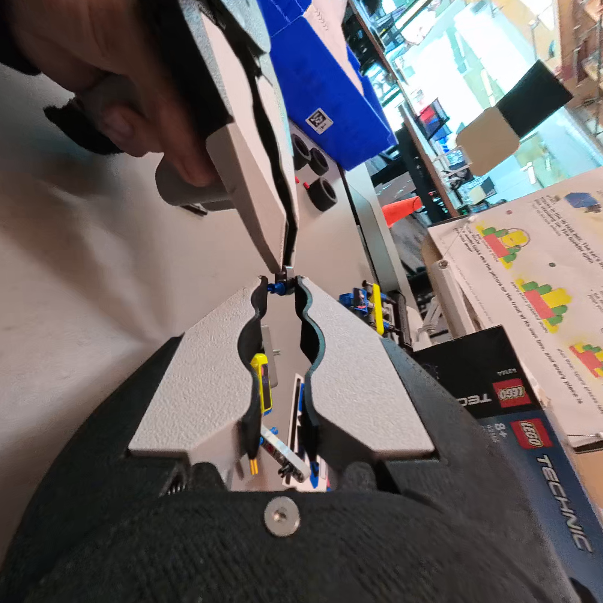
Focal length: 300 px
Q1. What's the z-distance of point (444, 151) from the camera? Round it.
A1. Around 472 cm.

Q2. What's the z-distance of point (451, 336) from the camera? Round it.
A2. Around 38 cm.

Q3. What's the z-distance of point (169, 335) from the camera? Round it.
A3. Around 18 cm.

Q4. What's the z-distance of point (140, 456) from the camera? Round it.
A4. Around 6 cm.

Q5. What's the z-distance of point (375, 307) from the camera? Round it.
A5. Around 29 cm.

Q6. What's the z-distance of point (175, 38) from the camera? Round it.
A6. Around 10 cm.

